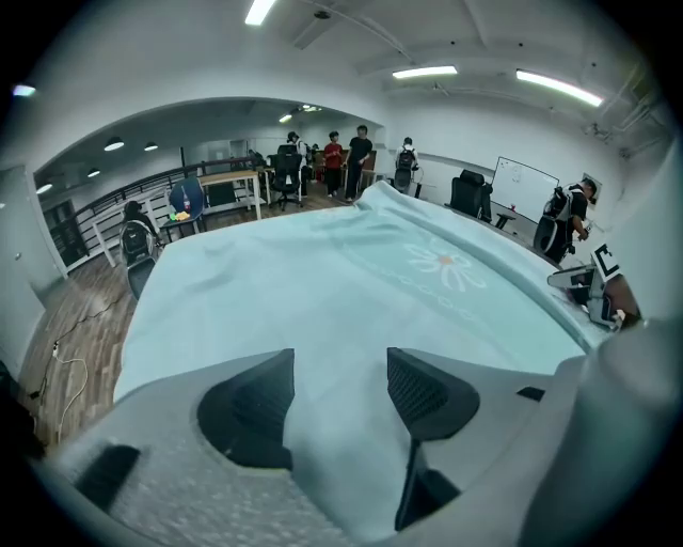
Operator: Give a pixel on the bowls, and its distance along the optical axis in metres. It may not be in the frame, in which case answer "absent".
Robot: absent
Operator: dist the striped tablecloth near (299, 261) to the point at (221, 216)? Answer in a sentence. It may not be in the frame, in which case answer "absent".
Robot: absent
